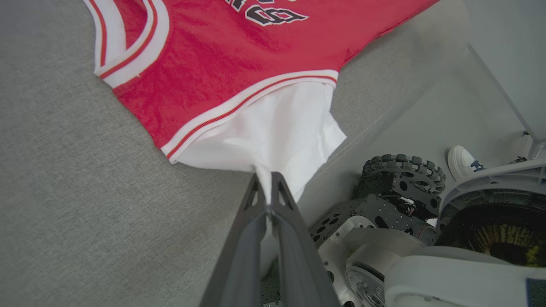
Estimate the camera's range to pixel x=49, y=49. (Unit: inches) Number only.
6.2
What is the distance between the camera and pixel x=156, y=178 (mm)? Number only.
169
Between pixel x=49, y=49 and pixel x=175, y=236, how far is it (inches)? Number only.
7.3
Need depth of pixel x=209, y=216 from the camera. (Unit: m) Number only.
0.178
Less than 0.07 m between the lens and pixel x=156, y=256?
No.
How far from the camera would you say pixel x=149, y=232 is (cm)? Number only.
16.0
